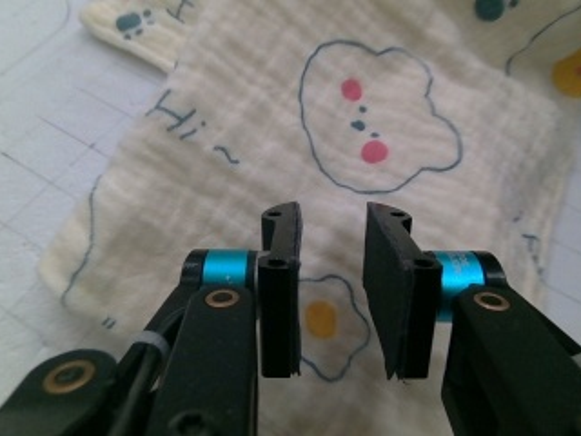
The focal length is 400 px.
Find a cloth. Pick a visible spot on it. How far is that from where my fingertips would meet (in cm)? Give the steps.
Where the fingertips would meet: pixel (327, 244), depth ≈ 11.4 cm
Cloth: pixel (334, 104), depth ≈ 15.3 cm
Forward = object depth − fingertip depth = 15.3 − 11.4 = 3.9 cm
Right of the fingertips ≈ 0.6 cm
Down from the fingertips ≈ -5.2 cm
Straight-line distance = √(forward² + right² + down²) = √(3.9² + 0.6² + (-5.2)²) = 6.5 cm
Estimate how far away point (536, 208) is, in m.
0.158
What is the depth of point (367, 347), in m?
0.123
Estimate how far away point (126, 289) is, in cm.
10.2
